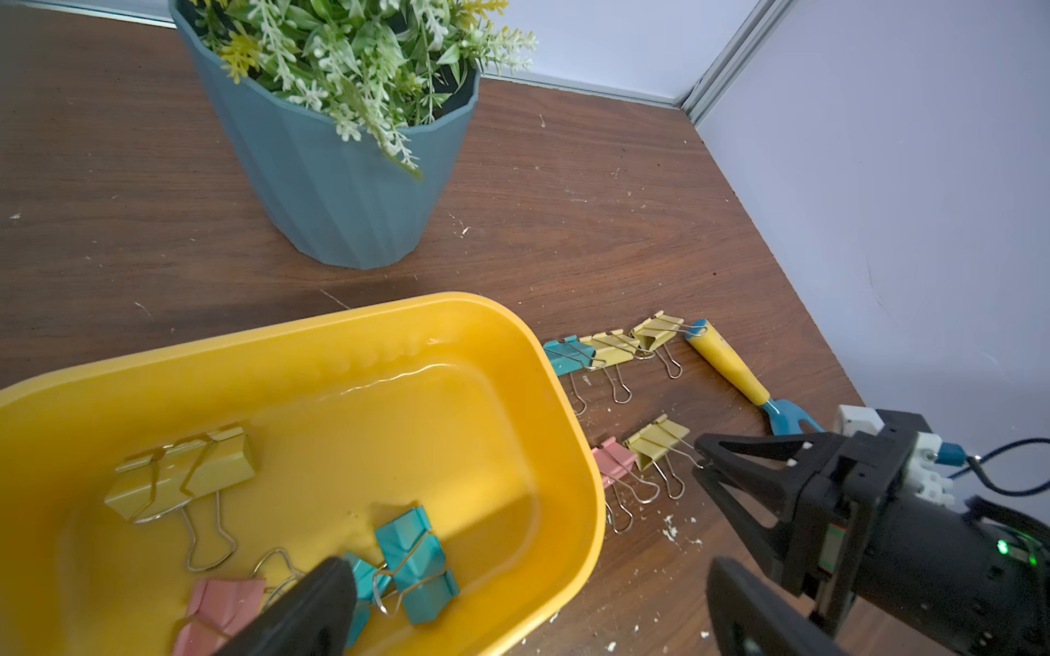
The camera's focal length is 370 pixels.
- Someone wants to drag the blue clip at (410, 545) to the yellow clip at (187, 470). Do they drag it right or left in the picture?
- Left
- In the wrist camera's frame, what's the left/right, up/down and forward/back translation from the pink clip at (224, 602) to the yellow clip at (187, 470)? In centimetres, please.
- Left 2.5 centimeters, up 5.3 centimeters, forward 1.0 centimeters
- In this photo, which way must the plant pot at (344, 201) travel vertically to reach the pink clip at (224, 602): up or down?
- Down
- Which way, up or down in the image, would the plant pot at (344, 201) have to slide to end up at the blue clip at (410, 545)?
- Down
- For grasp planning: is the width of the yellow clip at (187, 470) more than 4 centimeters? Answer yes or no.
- No
